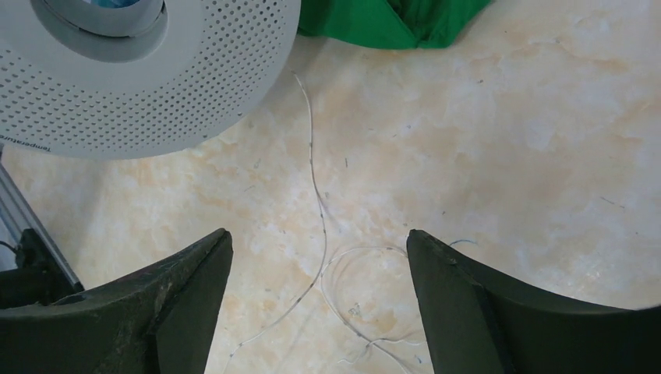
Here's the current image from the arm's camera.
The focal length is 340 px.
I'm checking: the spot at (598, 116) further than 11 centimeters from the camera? yes
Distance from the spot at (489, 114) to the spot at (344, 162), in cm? My estimate is 10.9 centimeters.
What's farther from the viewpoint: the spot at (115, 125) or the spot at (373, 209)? That's the spot at (373, 209).
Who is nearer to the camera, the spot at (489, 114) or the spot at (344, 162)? The spot at (489, 114), I think.
